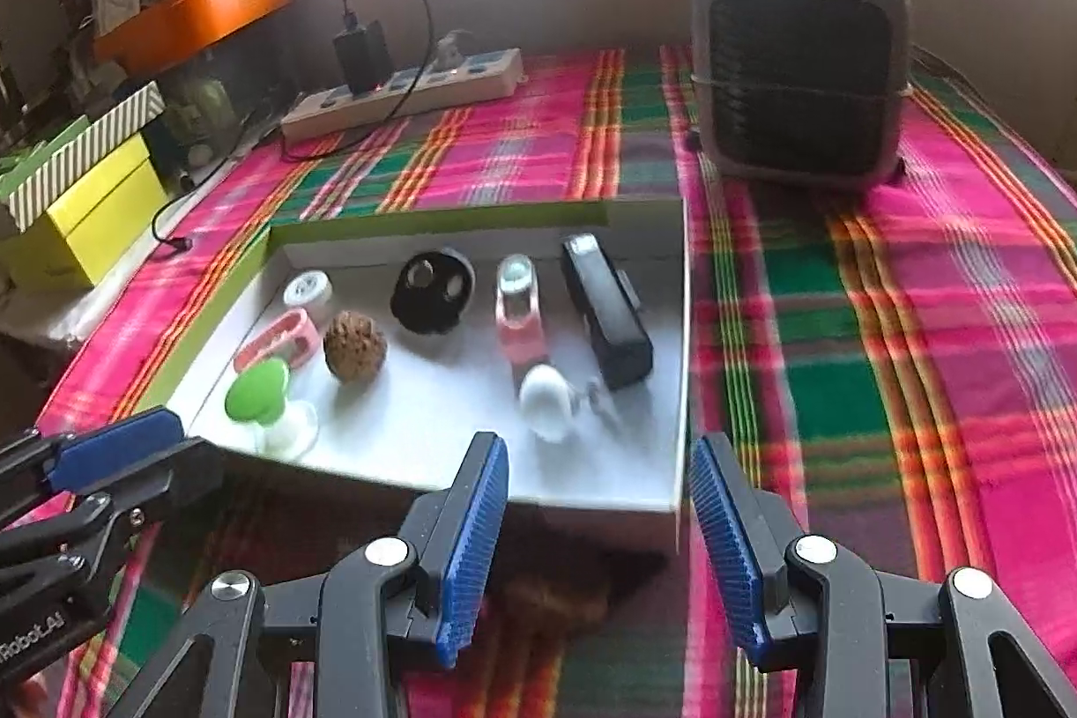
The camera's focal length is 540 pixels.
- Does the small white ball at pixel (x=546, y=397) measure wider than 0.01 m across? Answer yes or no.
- yes
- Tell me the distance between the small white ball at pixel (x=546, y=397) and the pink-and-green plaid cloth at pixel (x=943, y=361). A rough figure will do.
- approx. 0.16 m
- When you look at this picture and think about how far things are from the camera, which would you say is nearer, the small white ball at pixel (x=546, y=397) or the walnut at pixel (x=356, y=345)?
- the small white ball
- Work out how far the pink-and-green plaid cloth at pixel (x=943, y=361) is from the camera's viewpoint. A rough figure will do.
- approx. 0.19 m
